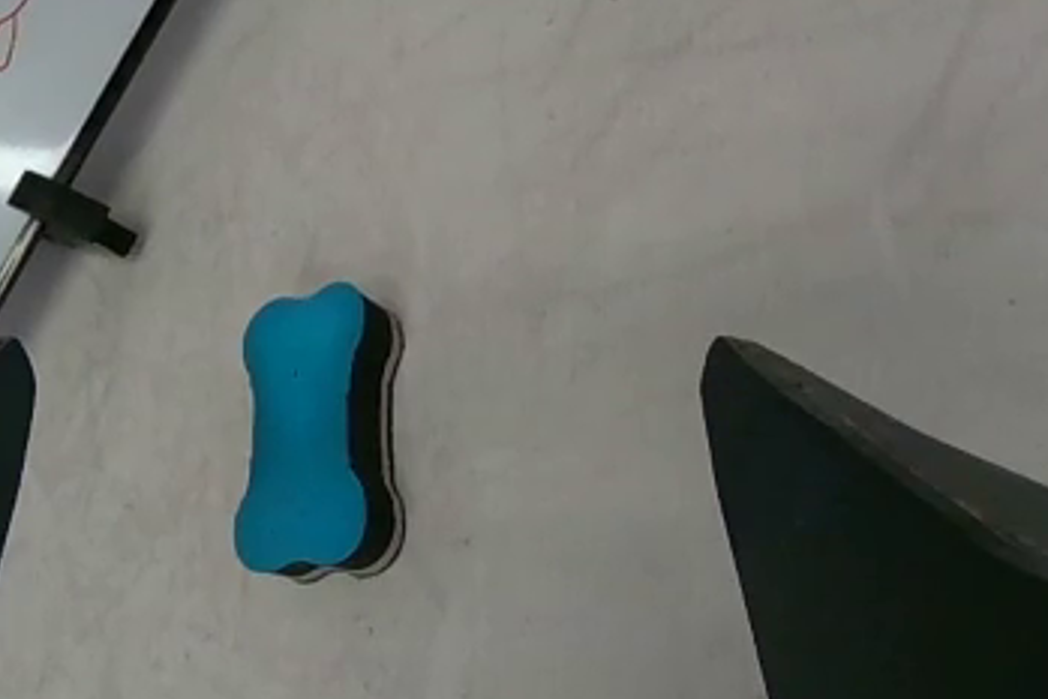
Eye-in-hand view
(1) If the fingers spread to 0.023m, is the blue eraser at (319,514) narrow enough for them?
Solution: no
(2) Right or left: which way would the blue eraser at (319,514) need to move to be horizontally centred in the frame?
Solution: right
